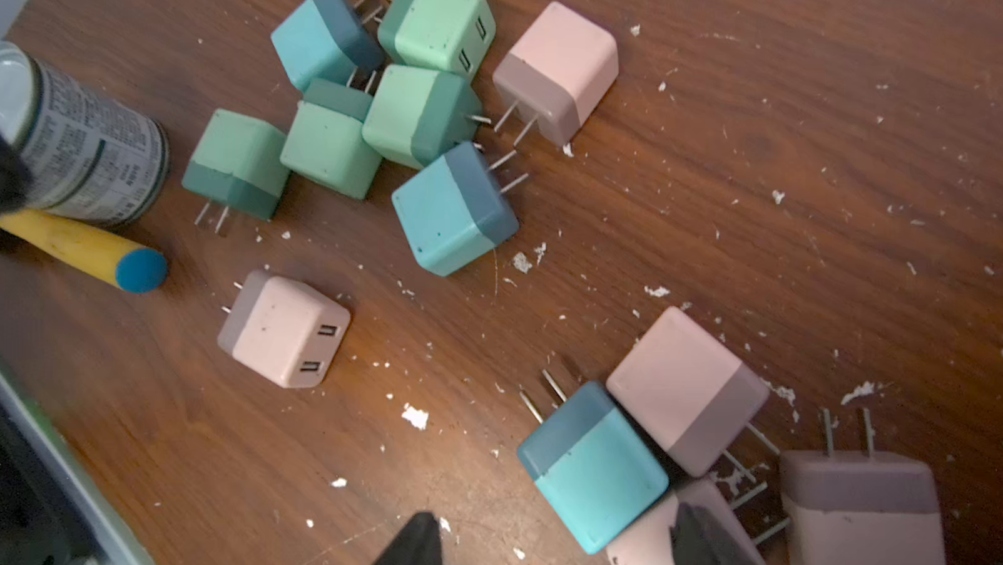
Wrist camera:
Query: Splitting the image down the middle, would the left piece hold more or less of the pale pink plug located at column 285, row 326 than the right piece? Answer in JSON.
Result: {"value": "more"}
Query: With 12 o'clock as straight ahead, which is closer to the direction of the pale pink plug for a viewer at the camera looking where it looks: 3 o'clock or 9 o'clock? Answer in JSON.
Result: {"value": "9 o'clock"}
